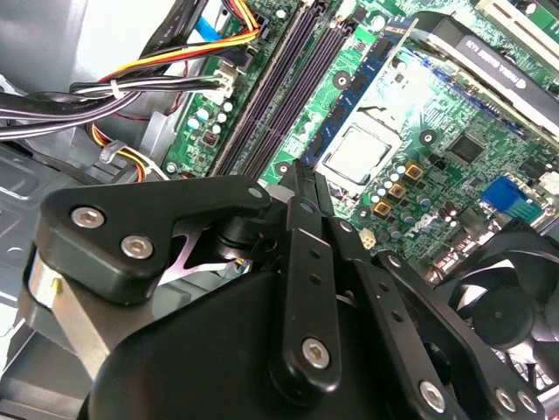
(1) Estimate the real-world distance between pixel <80, 102> and pixel <44, 374>. (in centimeters) A rough figure will do. Just the number.
Solution: 17
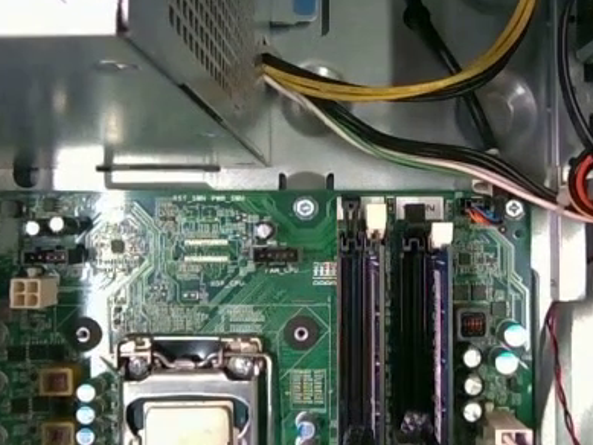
(2) Estimate the real-world distance between pixel <302, 183> and pixel <499, 215>. (in centimeters) A rough figure will do. Just the number.
Solution: 7
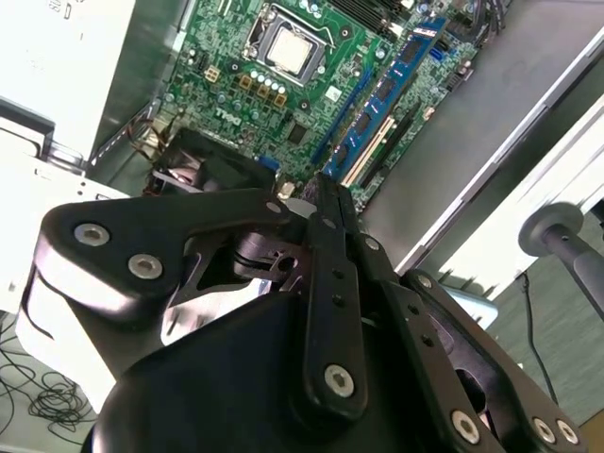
(3) Estimate the real-world distance between pixel <200, 233> and pixel <390, 232>. (in centimeters) A rough figure will do. Just the number.
Solution: 30
